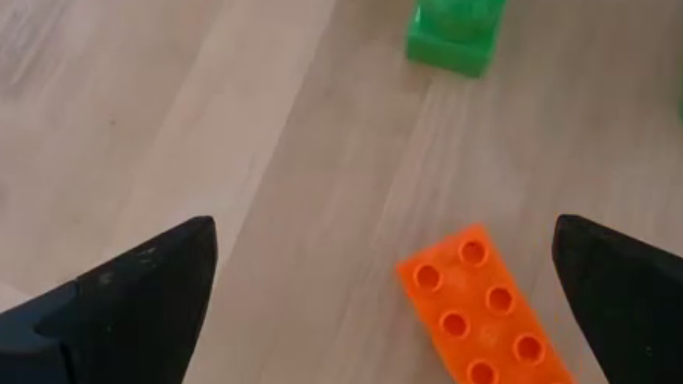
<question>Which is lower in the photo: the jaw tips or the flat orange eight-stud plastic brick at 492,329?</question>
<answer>the flat orange eight-stud plastic brick at 492,329</answer>
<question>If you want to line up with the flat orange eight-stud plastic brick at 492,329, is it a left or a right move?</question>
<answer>right</answer>
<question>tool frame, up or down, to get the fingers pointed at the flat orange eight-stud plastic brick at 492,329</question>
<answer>down</answer>
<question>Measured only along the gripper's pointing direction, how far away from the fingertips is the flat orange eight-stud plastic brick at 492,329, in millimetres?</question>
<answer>26 millimetres</answer>
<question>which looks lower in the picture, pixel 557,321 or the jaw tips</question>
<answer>pixel 557,321</answer>
